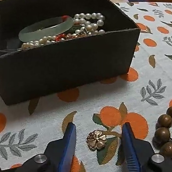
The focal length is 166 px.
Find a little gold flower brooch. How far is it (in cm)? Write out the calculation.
Position in the image: (96, 139)
Endpoints: (86, 140), (106, 140)
Size in pixels = 106 − 86 = 20 px
Actual size ≈ 1.5 cm
Depth = focal length × actual size ÷ size in pixels = 166 × 1.5 ÷ 20 = 12.4 cm
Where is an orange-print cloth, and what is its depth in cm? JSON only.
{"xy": [35, 137], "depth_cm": 12.3}
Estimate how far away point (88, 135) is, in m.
0.128
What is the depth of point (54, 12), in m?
0.207
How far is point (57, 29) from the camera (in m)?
0.170
